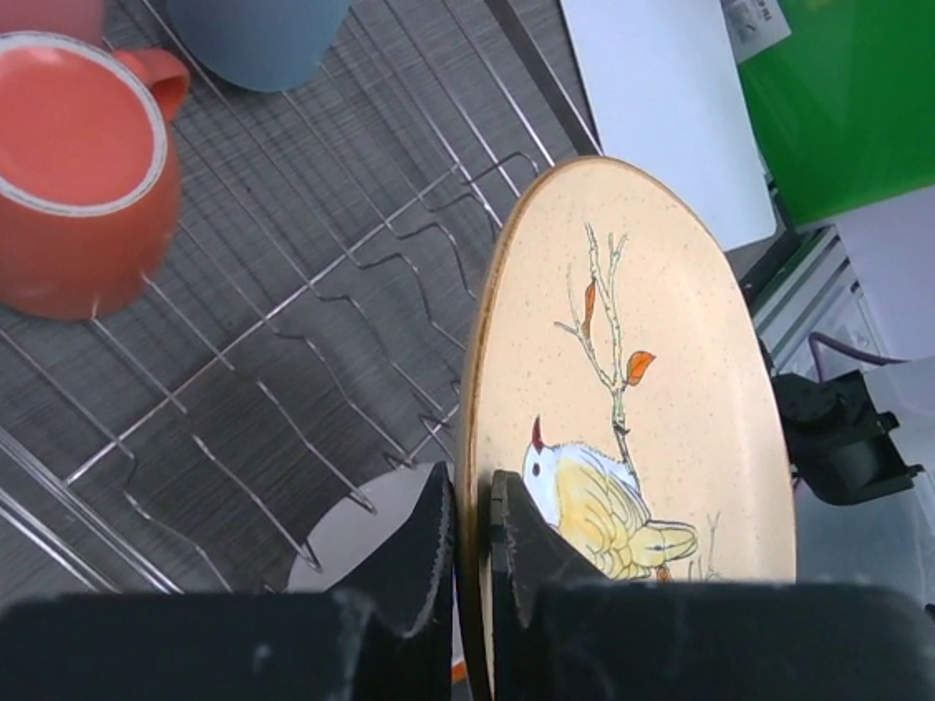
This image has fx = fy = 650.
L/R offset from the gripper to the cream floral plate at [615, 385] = Right: 4 cm.
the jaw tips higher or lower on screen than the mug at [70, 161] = Lower.
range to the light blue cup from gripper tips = 25 cm.
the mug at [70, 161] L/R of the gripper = Left.
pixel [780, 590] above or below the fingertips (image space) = Below.
